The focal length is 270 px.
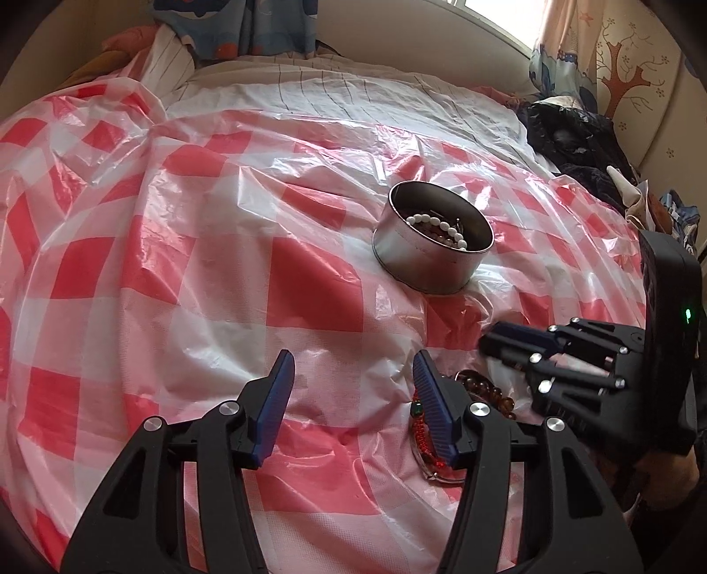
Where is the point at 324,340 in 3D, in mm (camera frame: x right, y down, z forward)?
(-15, 30, 151)

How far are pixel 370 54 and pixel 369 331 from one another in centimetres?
105.7

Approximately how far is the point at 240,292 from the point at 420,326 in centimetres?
11.4

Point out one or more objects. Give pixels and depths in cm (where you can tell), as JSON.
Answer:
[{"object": "red-and-white checked plastic sheet", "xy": [221, 265], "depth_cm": 15.2}, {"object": "white bead bracelet", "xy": [442, 225]}, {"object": "green bead", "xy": [417, 408]}]

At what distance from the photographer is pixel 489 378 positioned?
0.559 ft

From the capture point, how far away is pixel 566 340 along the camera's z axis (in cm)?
15.1

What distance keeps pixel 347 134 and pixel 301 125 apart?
0.062 m

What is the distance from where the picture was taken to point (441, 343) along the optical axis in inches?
6.98

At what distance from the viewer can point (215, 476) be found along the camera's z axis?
0.049 meters

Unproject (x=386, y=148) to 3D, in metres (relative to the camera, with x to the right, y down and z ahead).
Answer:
(0.046, -0.183, 0.324)

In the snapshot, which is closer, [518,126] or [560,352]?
[560,352]

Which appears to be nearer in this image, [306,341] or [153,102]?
[306,341]

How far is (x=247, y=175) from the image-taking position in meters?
0.187

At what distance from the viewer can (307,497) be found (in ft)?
0.301

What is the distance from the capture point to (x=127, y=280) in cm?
11.5

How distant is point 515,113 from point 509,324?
110.4 cm

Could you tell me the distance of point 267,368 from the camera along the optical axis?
0.135 m

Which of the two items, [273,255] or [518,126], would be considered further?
[518,126]
